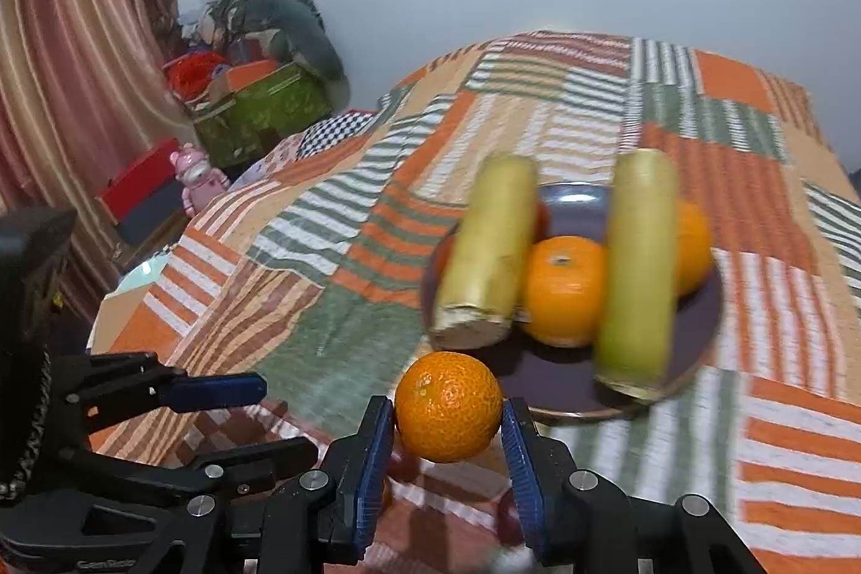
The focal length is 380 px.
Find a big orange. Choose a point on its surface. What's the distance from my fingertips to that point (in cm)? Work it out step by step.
Where the fingertips would meet: pixel (447, 421), depth ≈ 12.9 cm
Big orange: pixel (449, 398), depth ≈ 11.4 cm
Ahead = object depth - fingertip depth = 11.4 - 12.9 = -1.5 cm
Right of the fingertips ≈ 0.1 cm
Down from the fingertips ≈ -1.2 cm
Total distance = sqrt(ahead^2 + right^2 + down^2) = sqrt((-1.5)^2 + 0.1^2 + (-1.2)^2) = 1.9 cm
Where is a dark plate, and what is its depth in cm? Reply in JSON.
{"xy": [559, 387], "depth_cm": 18.4}
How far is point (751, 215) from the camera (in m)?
0.236
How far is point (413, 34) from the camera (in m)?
1.109
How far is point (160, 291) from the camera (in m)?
0.310
